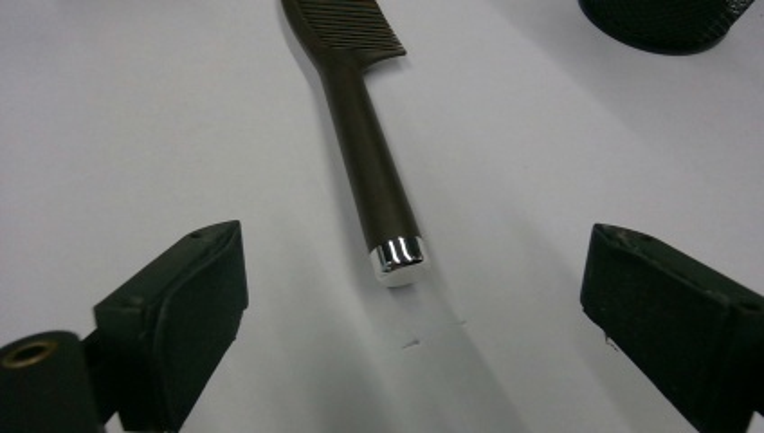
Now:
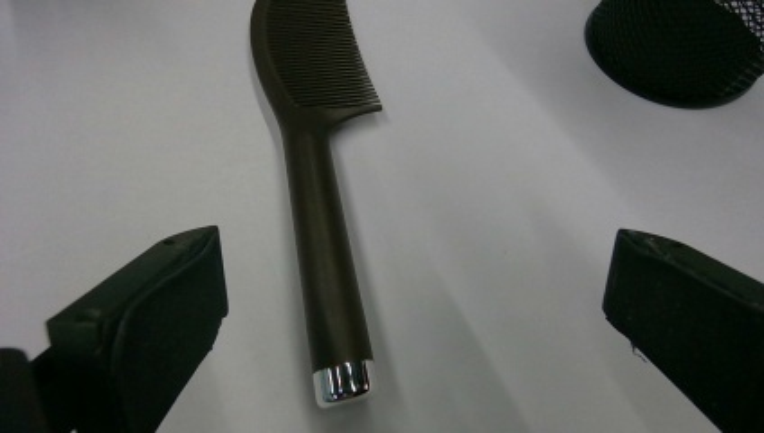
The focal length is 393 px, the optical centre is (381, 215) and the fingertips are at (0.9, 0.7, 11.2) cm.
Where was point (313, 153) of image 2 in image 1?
[351, 83]
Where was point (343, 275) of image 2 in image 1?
[388, 174]
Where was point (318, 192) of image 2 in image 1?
[359, 112]
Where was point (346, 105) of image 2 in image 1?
[374, 48]
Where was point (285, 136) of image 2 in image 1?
[322, 72]
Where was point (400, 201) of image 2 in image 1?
[429, 129]
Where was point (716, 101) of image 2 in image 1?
[697, 47]
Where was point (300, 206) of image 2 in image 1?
[344, 124]
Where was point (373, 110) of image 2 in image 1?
[398, 55]
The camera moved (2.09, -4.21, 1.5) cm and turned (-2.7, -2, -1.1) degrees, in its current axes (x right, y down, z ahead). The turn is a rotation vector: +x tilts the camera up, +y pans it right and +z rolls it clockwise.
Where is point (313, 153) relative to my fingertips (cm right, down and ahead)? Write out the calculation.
Same point in image 1: (351, 83)
Lens distortion: small
With the camera's turn undone = (351, 83) rotated by (2.7, 2, 1.1) degrees = (367, 62)
Parallax in y = 62 − 153 = -91 px
Pixels from centre = 62 − 215 = -153 px
Depth = (focal length × move down − pixels from centre × move ahead) / parallax = (393 × (-4.21) − (-153) × 1.5) / (-91) = (-1654.53 − (-229.5)) / (-91) = -1425.03 / (-91) = 15.7 cm
Right of the camera = (x − centre x) × depth / focal length = (313 − 381) × 15.7 / 393 = -2.7 cm
Down from the camera = (y − centre y) × depth / focal length = (153 − 215) × 15.7 / 393 = -2.5 cm
From the fingertips = (right, down, depth) − fingertips = (-2.7, -2.5, 15.7) − (0.9, 0.7, 11.2) = (-3.6, -3.2, 4.5) cm
Would closing now pinch that exact spot? no
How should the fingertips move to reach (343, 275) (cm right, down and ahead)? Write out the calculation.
Same point in image 1: (388, 174)
Lens distortion: small
With the camera's turn undone = (388, 174) rotated by (2.7, 2, 1.1) degrees = (403, 155)
Parallax in y = 155 − 275 = -120 px
Pixels from centre = 155 − 215 = -60 px
Depth = (focal length × move down − pixels from centre × move ahead) / parallax = (393 × (-4.21) − (-60) × 1.5) / (-120) = (-1654.53 − (-90)) / (-120) = -1564.53 / (-120) = 13.0 cm
Right of the camera = (x − centre x) × depth / focal length = (343 − 381) × 13.0 / 393 = -1.3 cm
Down from the camera = (y − centre y) × depth / focal length = (275 − 215) × 13.0 / 393 = 2.0 cm
From the fingertips = (right, down, depth) − fingertips = (-1.3, 2.0, 13.0) − (0.9, 0.7, 11.2) = (-2.2, 1.3, 1.8) cm
Would closing now pinch that exact spot? no
